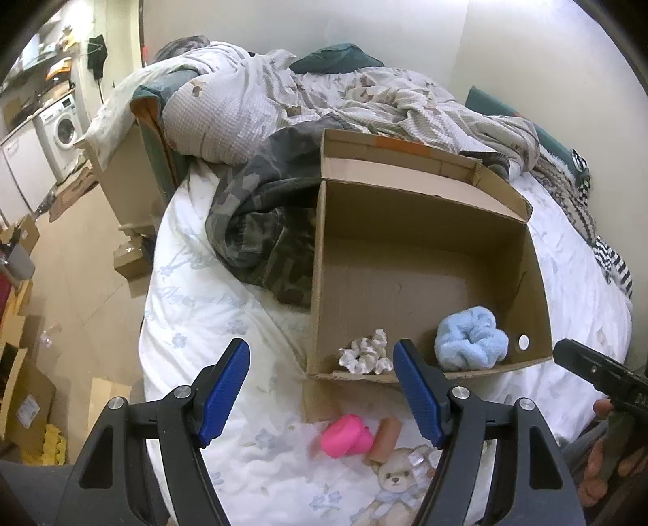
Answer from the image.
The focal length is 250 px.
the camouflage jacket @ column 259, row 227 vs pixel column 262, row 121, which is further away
pixel column 262, row 121
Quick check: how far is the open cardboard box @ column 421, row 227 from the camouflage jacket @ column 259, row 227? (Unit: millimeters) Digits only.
202
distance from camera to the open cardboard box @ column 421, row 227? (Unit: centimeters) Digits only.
29.1
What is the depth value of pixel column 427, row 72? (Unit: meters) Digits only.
1.159
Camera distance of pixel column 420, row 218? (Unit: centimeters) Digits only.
27.4
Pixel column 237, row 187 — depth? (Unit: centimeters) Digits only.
29.5
